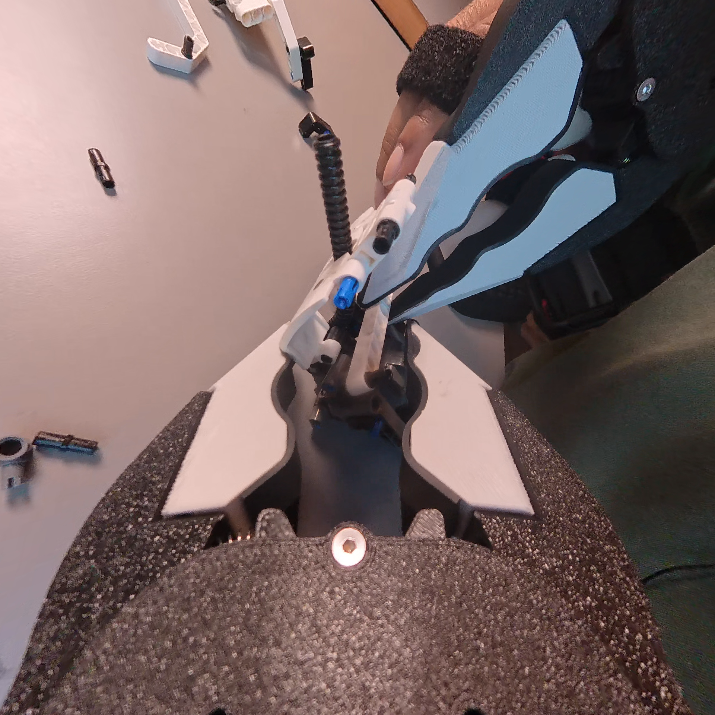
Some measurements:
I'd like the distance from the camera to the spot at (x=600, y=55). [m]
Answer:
The depth is 0.089 m.
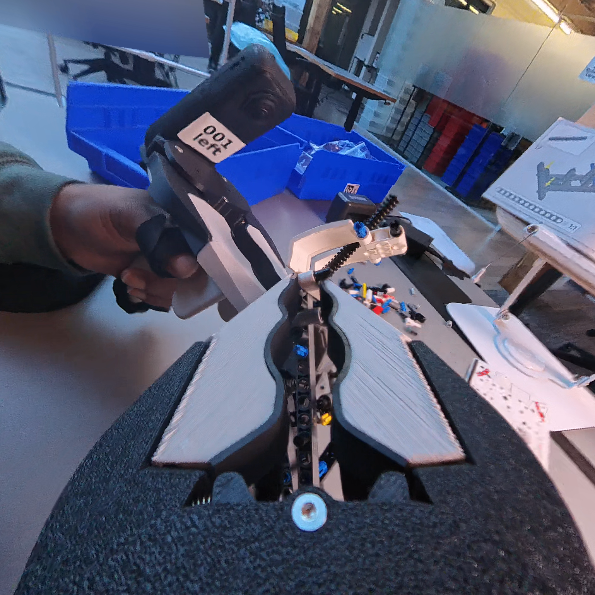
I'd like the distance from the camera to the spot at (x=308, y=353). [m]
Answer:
The depth is 0.159 m.
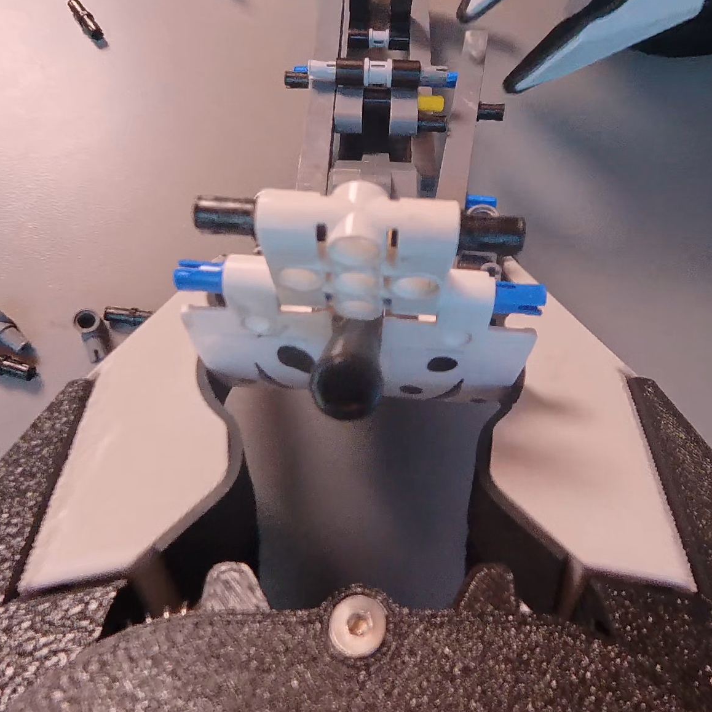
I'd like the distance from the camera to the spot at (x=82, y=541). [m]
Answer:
The depth is 0.068 m.
